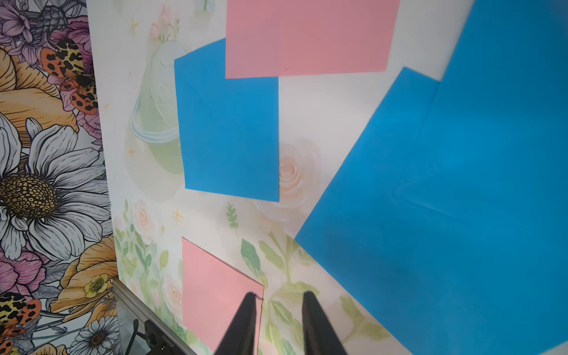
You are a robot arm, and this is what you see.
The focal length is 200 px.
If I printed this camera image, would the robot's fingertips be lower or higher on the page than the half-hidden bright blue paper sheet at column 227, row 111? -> lower
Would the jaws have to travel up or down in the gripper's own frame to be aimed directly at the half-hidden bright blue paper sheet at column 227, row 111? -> up
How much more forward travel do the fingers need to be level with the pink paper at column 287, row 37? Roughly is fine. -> approx. 0.19 m
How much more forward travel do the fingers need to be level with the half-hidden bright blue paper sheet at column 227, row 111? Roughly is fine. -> approx. 0.21 m
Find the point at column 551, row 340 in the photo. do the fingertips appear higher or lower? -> higher
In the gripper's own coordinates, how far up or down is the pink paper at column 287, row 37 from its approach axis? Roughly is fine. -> up by 0.12 m
